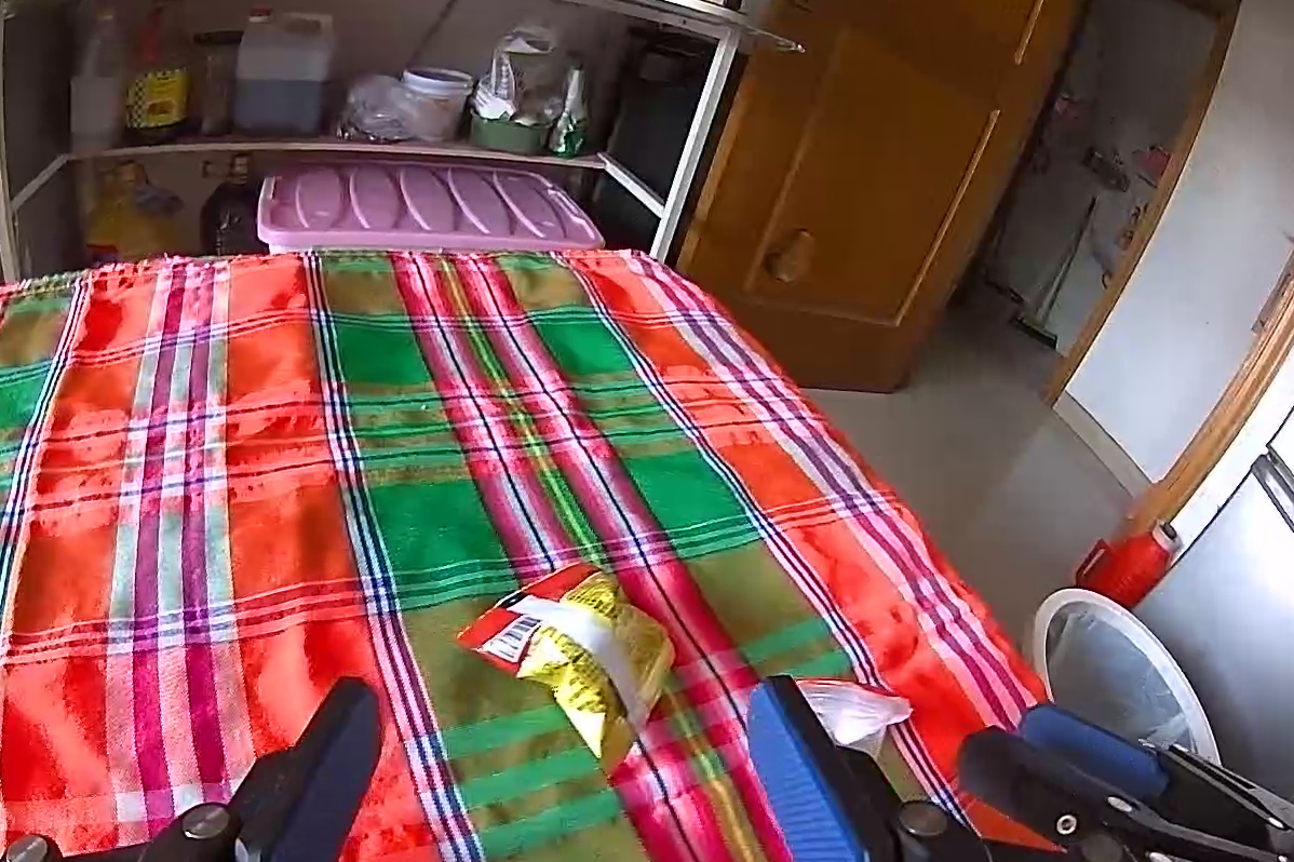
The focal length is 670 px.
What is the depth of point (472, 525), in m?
0.239
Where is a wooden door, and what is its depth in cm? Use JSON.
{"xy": [913, 113], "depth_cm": 102.2}
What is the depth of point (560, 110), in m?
1.040
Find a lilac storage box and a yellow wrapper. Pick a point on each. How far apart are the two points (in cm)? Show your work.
Lilac storage box: pixel (427, 205), depth: about 95.1 cm
Yellow wrapper: pixel (578, 659), depth: about 18.2 cm
Gap in the image plane: about 56.9 cm
Depth gap = 95.1 - 18.2 = 76.9 cm
Straight-line distance = sqrt(gap in the image plane^2 + depth gap^2) = sqrt(56.9^2 + 76.9^2) = 95.7 cm
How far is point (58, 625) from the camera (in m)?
0.161
